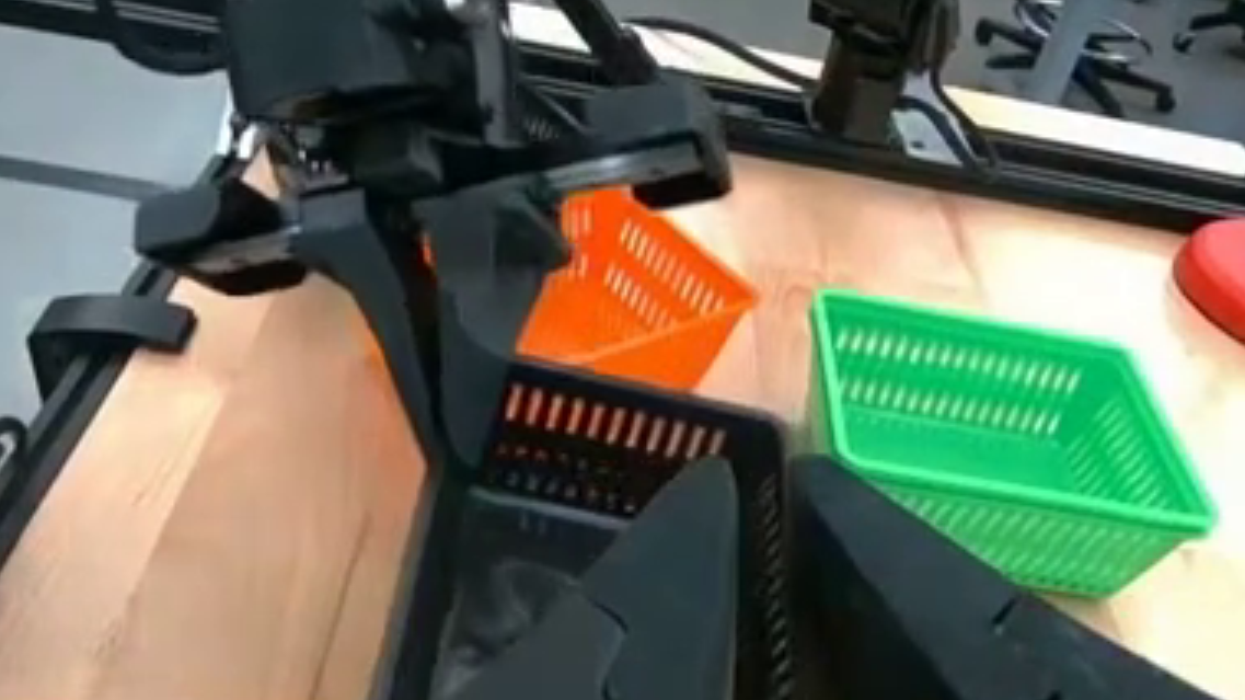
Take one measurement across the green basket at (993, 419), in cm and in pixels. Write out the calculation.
Physical span ≈ 15.2 cm
Edge pixels: (814, 414), (1204, 492)
Span in the image = sqrt((1204 - 814)^2 + (492 - 414)^2) = 398 px
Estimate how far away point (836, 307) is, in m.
0.465
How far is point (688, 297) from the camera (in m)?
0.492
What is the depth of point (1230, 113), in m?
3.190
